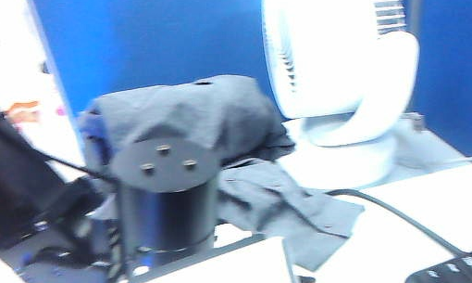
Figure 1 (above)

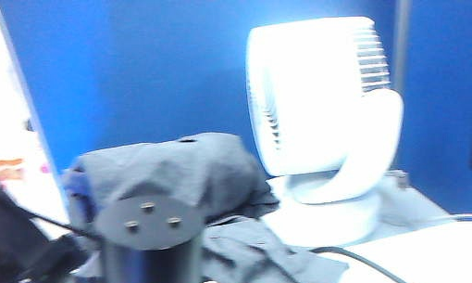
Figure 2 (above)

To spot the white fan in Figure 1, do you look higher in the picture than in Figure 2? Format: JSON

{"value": "yes"}

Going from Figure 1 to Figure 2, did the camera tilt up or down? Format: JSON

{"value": "up"}

